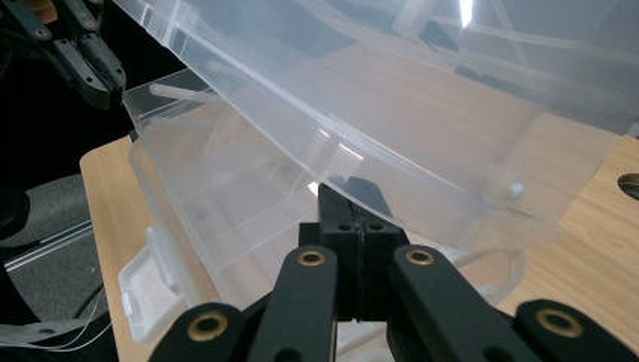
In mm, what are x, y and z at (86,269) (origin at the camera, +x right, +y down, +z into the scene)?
(-824, 313, 1154)

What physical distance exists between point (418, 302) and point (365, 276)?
2.4cm

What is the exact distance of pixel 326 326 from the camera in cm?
5.1

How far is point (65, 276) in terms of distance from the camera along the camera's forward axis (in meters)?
1.138

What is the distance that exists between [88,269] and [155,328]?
1195 mm

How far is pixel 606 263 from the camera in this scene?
0.956ft

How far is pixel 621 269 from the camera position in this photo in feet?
0.938

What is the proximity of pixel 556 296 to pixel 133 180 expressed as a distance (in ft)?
1.641

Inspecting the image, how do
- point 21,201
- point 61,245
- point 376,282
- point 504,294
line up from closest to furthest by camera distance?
point 376,282 → point 504,294 → point 21,201 → point 61,245

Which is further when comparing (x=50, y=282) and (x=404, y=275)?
(x=50, y=282)

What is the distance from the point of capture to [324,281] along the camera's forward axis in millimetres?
63

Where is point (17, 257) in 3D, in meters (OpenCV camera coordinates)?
(-1.134, 0.286, 1.225)

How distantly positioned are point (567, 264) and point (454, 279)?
31.2cm

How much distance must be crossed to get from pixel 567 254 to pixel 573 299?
47 millimetres

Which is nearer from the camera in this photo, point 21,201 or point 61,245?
point 21,201

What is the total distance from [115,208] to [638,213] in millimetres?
584

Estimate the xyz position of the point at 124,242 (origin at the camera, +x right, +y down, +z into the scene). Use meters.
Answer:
(-0.222, 0.070, 0.373)

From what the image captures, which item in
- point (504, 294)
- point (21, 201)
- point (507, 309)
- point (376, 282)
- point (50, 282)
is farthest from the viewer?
point (50, 282)

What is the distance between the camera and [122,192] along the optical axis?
436mm

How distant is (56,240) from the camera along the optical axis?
4.150 feet

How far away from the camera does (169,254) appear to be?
0.227m

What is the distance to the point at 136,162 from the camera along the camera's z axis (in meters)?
0.323
